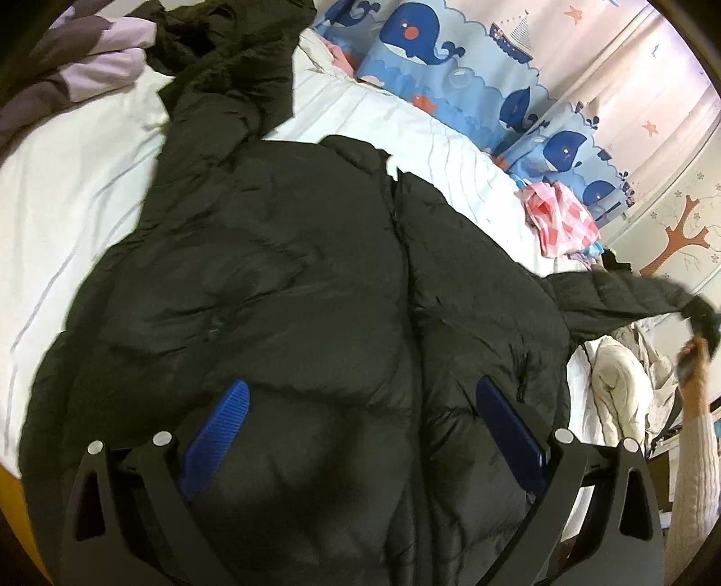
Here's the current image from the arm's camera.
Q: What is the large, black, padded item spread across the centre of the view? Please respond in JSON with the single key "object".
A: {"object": "puffer jacket"}
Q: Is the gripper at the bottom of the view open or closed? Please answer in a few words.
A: The gripper is open.
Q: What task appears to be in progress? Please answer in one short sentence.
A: A black puffer jacket appears to be in the process of being spread out or folded.
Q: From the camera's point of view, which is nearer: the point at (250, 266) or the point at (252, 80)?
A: The point at (250, 266) is closer.
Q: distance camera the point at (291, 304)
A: Estimated at 20.2 centimetres.
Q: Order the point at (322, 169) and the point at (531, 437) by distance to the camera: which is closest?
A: The point at (531, 437), by the look of it.
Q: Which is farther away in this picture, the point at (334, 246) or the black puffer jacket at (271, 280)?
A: Probably the point at (334, 246).
